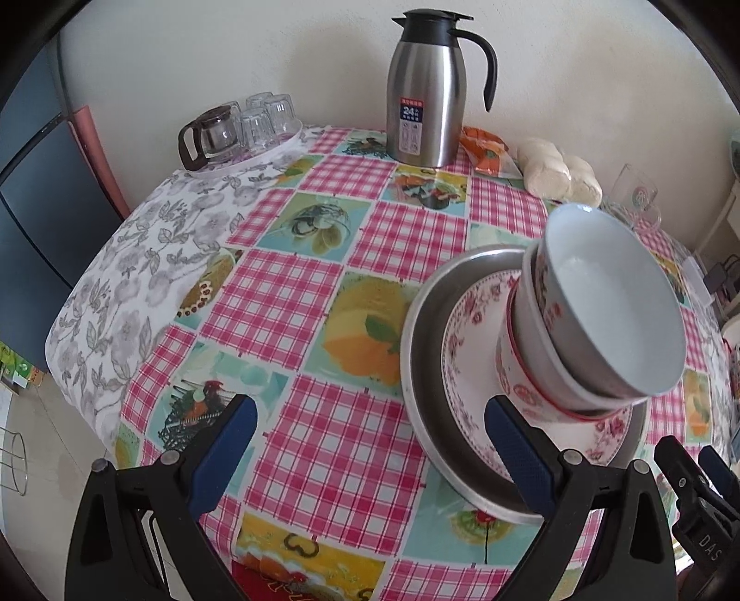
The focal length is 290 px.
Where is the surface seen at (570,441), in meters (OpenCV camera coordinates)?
(0.154, 0.094, 0.162)

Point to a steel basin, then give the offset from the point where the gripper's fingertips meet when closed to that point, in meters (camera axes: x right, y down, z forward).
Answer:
(428,393), offset (0.038, 0.012, 0.041)

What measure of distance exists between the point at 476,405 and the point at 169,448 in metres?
0.26

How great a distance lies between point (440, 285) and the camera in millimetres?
215

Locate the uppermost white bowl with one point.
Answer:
(615,315)

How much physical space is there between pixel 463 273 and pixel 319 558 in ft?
0.84

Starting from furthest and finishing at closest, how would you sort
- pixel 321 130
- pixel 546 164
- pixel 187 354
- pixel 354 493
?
pixel 321 130 → pixel 546 164 → pixel 187 354 → pixel 354 493

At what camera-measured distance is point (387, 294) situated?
11.06 inches

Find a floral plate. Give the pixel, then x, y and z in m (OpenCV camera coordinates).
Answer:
(467, 333), at (0.078, 0.012, 0.214)

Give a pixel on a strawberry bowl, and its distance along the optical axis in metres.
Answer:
(518, 384), 0.145 metres

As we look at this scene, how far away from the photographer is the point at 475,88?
1.258 feet

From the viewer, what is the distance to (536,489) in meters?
0.06

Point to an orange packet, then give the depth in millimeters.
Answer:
(486,148), 375 millimeters

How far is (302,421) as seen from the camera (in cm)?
21.7

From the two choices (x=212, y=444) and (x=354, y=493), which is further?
(x=354, y=493)

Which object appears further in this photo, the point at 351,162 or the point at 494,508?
the point at 351,162

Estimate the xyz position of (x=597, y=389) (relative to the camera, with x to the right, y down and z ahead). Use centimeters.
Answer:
(10.5, 3.3, 9.6)

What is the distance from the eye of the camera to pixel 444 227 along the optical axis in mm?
334

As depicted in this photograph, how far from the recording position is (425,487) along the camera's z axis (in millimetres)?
186

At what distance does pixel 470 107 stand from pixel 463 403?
551 millimetres

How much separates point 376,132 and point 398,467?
1.899ft

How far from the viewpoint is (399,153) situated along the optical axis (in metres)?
0.41

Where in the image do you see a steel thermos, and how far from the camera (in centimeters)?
(428, 93), 30.7 centimeters
